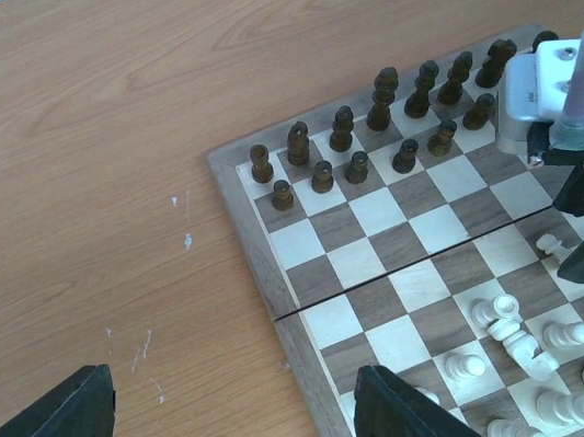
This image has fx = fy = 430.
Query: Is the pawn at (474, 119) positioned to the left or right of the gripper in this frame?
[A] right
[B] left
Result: A
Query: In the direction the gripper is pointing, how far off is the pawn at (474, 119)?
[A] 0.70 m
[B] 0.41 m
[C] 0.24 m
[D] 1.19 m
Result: C
